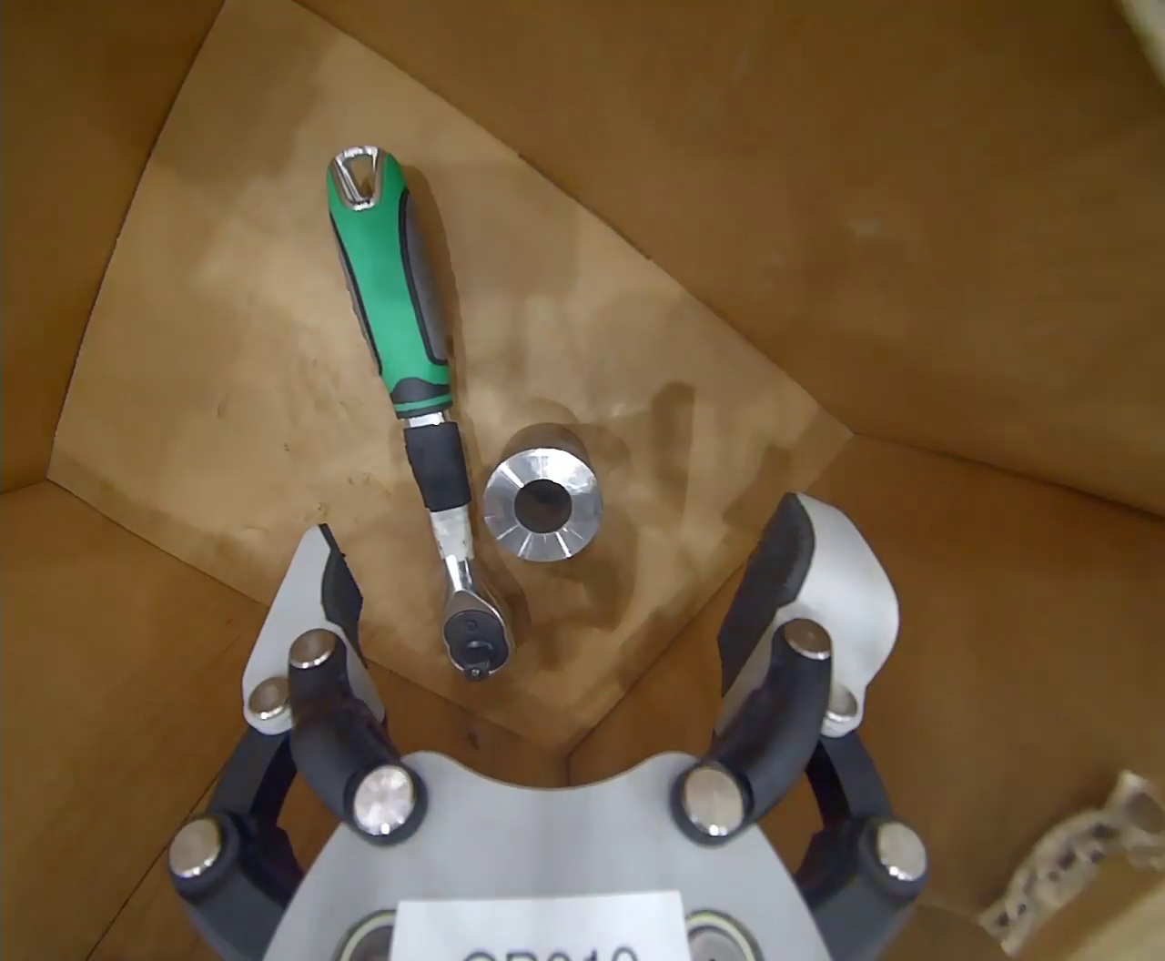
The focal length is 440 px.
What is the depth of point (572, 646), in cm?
21.8
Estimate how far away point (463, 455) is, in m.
0.174
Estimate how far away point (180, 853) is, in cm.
5.9
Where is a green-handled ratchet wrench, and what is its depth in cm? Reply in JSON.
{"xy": [369, 201], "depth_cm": 13.2}
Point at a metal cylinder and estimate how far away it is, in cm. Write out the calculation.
Position in the image: (543, 499)
Edges: (496, 466), (599, 525)
Size in pixels = √((599 − 496)² + (525 − 466)²) = 119 px
True size ≈ 3.9 cm
Distance from the camera = focal length × true size ÷ size in pixels = 440 × 3.9 ÷ 119 = 14.4 cm
